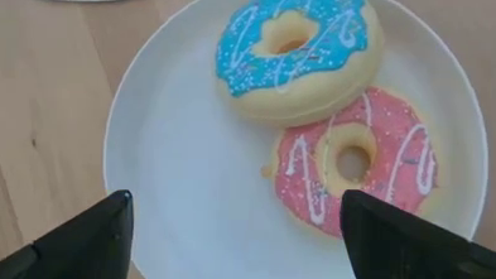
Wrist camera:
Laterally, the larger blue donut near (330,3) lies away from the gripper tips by 5 centimeters right.
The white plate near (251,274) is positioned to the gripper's right.
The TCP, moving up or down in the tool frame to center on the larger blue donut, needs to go 5 centimeters up.
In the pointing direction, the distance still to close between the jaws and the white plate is 9 centimeters.
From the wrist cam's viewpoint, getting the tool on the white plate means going down.
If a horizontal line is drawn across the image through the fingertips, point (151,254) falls below it.
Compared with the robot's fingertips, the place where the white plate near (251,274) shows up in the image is lower.
